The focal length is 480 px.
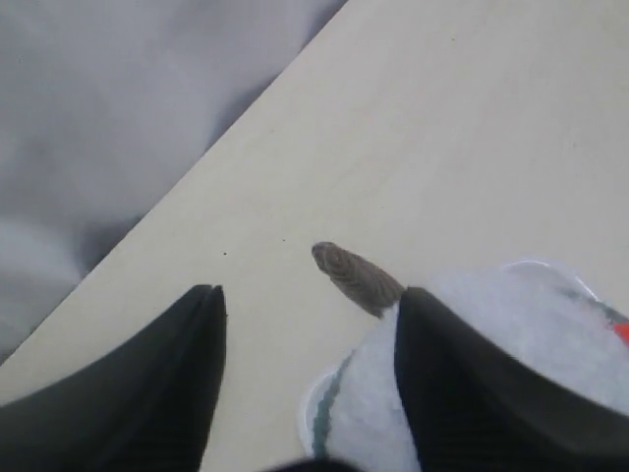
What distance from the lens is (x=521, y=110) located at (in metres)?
0.387

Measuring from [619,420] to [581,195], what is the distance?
300 mm

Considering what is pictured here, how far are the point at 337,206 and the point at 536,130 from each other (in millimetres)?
161

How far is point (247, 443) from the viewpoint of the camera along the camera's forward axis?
294 mm

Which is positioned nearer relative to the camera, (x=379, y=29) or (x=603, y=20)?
(x=603, y=20)

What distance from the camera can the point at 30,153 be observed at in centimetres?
33.5

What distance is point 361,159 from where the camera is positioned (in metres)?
0.408

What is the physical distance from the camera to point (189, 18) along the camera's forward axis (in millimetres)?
396

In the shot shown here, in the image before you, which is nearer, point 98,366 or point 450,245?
point 98,366

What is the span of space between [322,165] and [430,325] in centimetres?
32.9

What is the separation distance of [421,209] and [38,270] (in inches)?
11.41

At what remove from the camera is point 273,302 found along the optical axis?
34.8 cm

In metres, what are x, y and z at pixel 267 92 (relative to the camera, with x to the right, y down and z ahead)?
(-0.047, -0.126, 0.503)

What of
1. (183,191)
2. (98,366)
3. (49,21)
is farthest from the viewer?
(183,191)

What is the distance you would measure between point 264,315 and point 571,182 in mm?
231

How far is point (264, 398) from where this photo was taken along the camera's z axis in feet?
1.008

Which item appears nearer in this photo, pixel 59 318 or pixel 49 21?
pixel 49 21

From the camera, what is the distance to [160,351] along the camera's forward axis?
3.18 inches

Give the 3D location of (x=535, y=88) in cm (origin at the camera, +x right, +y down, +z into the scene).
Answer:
(18.0, -10.2, 39.7)

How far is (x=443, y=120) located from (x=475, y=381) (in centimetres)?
35.7

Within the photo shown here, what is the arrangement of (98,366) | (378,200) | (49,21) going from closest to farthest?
1. (98,366)
2. (49,21)
3. (378,200)

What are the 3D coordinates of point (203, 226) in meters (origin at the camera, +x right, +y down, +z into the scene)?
(-0.093, 0.011, 0.414)

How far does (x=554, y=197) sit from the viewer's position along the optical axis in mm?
332
